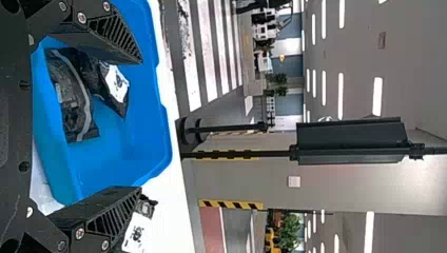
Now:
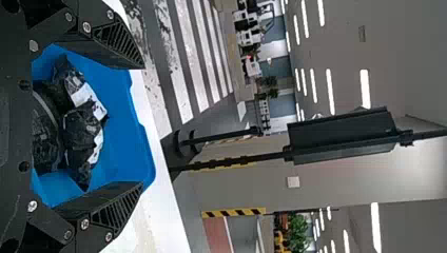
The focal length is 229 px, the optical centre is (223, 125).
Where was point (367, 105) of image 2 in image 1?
[377, 114]
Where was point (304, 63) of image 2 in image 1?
[316, 64]
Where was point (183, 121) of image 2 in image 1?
[191, 109]
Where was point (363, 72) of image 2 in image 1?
[377, 79]
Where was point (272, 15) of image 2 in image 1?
[290, 11]
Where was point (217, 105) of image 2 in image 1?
[225, 97]
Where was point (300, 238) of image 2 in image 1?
[291, 237]
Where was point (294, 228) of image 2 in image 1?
[286, 227]
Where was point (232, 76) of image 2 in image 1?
[243, 69]
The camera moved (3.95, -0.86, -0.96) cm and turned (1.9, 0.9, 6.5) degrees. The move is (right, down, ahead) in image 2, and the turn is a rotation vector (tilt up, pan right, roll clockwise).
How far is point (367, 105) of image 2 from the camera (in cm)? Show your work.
Same point in image 1: (377, 114)
Lens distortion: small
Corrected for the turn = (377, 114) rotated by (-1.9, -0.9, -6.5) degrees = (370, 105)
Parallax in x = 370 − 367 = 3 px, too small to triangulate
Estimated depth ≈ 403.0 cm
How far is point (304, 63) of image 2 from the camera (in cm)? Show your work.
Same point in image 1: (316, 64)
Lens distortion: small
Corrected for the turn = (316, 64) rotated by (-1.9, -0.9, -6.5) degrees = (304, 63)
Parallax in x = 304 − 304 = 0 px, too small to triangulate
Estimated depth ≈ 935.5 cm
